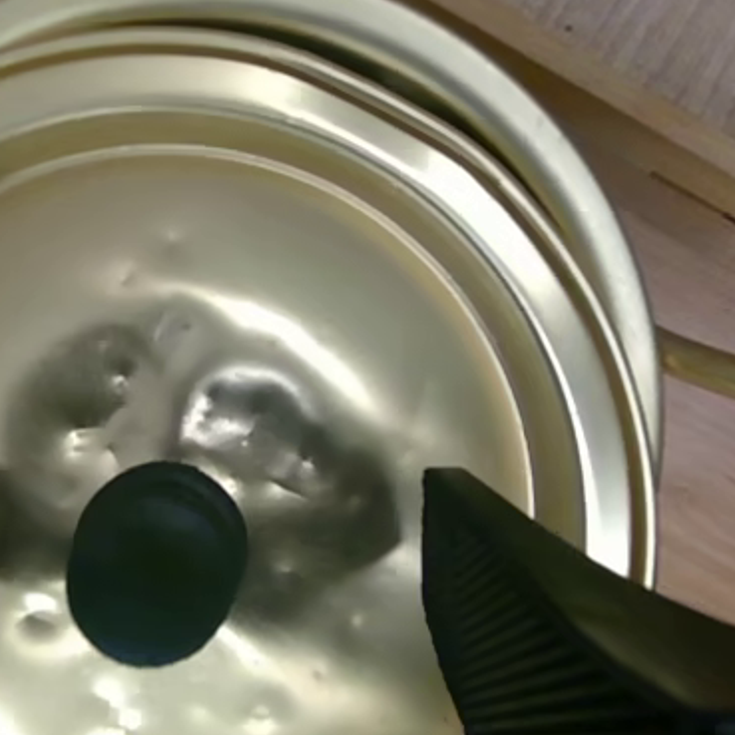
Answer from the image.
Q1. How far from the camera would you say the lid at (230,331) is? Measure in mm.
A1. It's 138 mm away.

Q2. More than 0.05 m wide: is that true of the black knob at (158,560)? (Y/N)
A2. N

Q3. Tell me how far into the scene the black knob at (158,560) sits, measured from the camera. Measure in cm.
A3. I'd say 11.7 cm.

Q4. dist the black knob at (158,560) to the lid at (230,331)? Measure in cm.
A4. approx 4.1 cm

